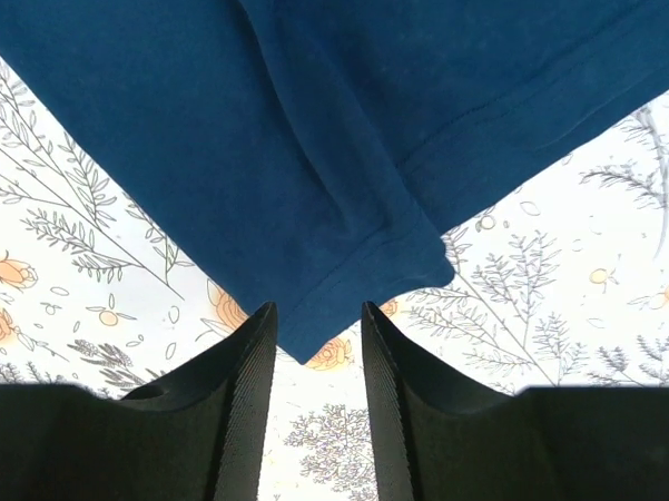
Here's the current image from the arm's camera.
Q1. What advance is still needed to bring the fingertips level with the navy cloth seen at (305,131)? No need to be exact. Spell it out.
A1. six centimetres

